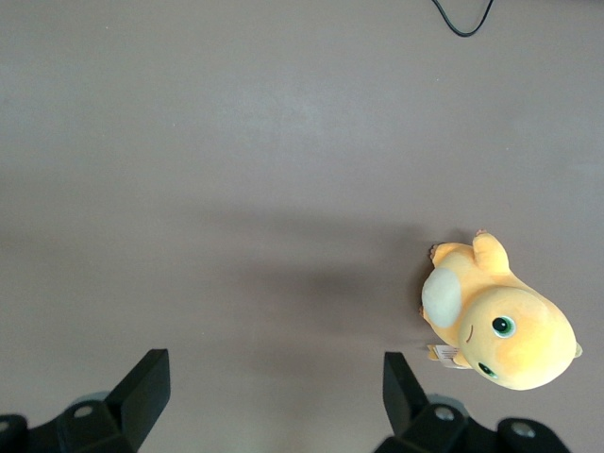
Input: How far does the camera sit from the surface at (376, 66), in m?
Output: 0.529 m.
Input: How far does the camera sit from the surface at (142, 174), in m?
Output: 0.555 m.
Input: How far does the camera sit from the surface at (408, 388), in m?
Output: 0.115 m.
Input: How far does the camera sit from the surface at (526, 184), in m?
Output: 0.559 m.
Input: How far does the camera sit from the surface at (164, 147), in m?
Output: 0.548 m.
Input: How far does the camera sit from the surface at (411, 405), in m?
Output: 0.108 m.
